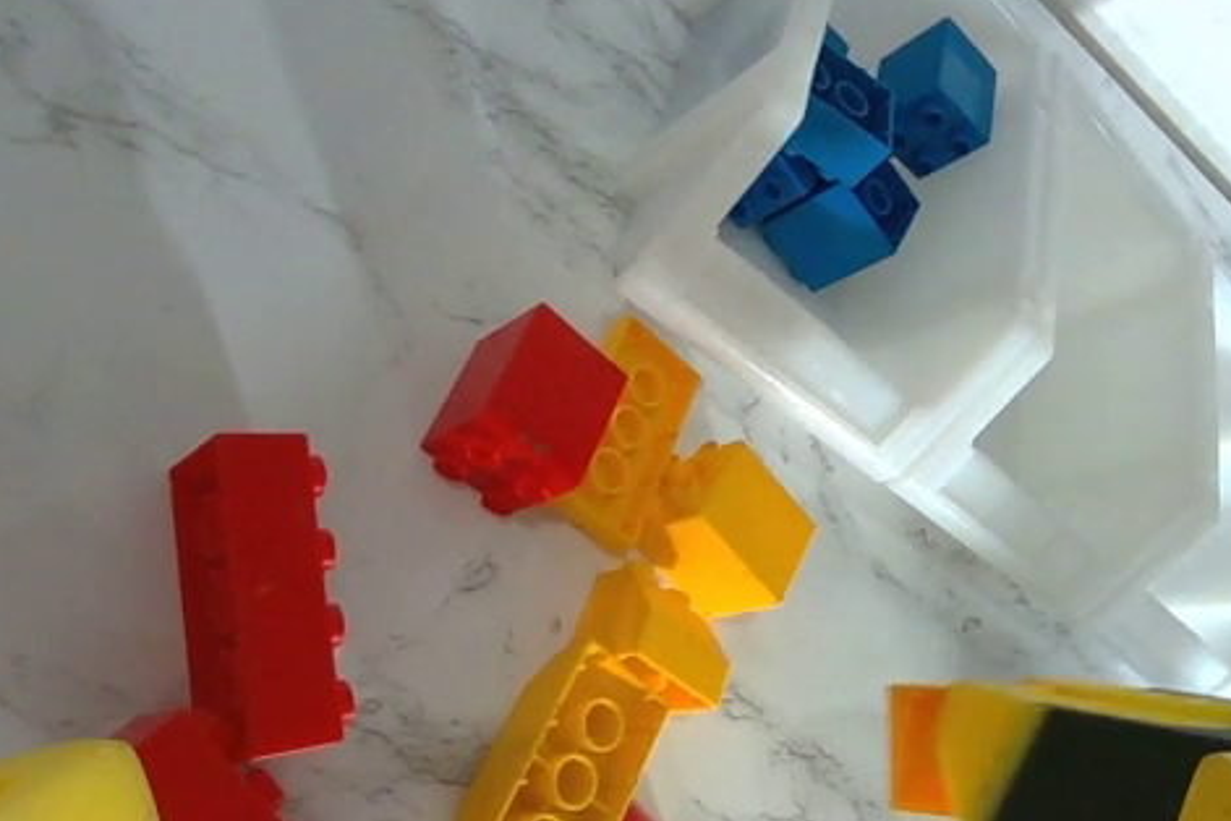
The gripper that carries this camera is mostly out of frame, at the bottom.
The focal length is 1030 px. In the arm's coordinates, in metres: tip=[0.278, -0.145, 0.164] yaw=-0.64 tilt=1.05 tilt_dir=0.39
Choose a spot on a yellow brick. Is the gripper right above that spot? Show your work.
Yellow brick: pixel (615, 498)
Spot straight below the gripper: (207, 801)
Error right in the picture ≈ 0.107 m
Error up in the picture ≈ 0.084 m
Picture right, in the arm's axes = (cos(yaw), sin(yaw)) = (cos(-0.64), sin(-0.64)) = (0.802, -0.597)
Picture up, in the arm's axes = (-sin(yaw), cos(yaw)) = (0.597, 0.802)
Move = error right × picture right + error up × picture up = 0.107 × (0.802, -0.597) + 0.084 × (0.597, 0.802) = (0.136, 0.003) m
New position = tip + move = (0.278, -0.145) + (0.136, 0.003) = (0.414, -0.142) m
Length of the move = √(0.136² + 0.003²) = 0.136 m
Lined up (within 0.02 m)? 0.136 ≥ 0.02, so no
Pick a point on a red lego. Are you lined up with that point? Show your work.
Red lego: pixel (516, 432)
Spot straight below the gripper: (207, 801)
Error right in the picture ≈ 0.059 m
Error up in the picture ≈ 0.086 m
Picture right, in the arm's axes = (cos(yaw), sin(yaw)) = (cos(-0.64), sin(-0.64)) = (0.802, -0.597)
Picture up, in the arm's axes = (-sin(yaw), cos(yaw)) = (0.597, 0.802)
Move = error right × picture right + error up × picture up = 0.059 × (0.802, -0.597) + 0.086 × (0.597, 0.802) = (0.099, 0.034) m
New position = tip + move = (0.278, -0.145) + (0.099, 0.034) = (0.377, -0.111) m
Length of the move = √(0.099² + 0.034²) = 0.105 m
Lined up (within 0.02 m)? 0.105 ≥ 0.02, so no
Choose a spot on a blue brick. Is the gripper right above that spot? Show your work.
Blue brick: pixel (939, 79)
Spot straight below the gripper: (207, 801)
Error right in the picture ≈ 0.197 m
Error up in the picture ≈ 0.243 m
Picture right, in the arm's axes = (cos(yaw), sin(yaw)) = (cos(-0.64), sin(-0.64)) = (0.802, -0.597)
Picture up, in the arm's axes = (-sin(yaw), cos(yaw)) = (0.597, 0.802)
Move = error right × picture right + error up × picture up = 0.197 × (0.802, -0.597) + 0.243 × (0.597, 0.802) = (0.303, 0.077) m
New position = tip + move = (0.278, -0.145) + (0.303, 0.077) = (0.581, -0.068) m
Length of the move = √(0.303² + 0.077²) = 0.313 m
Lined up (within 0.02 m)? 0.313 ≥ 0.02, so no
